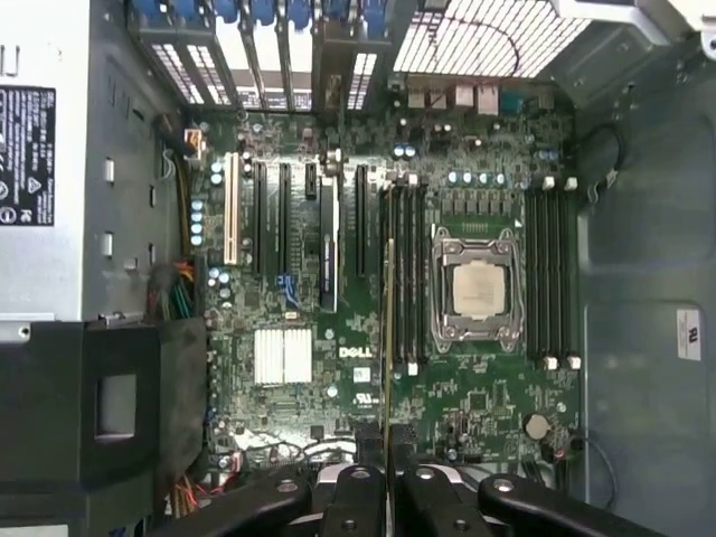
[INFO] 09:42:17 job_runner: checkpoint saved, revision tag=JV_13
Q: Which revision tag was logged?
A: The logged revision tag was JV_13.
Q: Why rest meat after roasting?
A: Resting lets the juices settle back through the meat so it stays moist when sliced.
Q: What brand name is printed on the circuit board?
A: DELL, in white letters
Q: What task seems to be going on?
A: A gripper seems to be holding a thin part over the board inside an open computer, perhaps to install it.
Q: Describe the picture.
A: A black gripper reaches into an open computer case with a green motherboard, rows of slots and a processor in a metal frame.
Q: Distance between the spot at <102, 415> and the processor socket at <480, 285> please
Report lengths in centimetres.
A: 27.7 cm
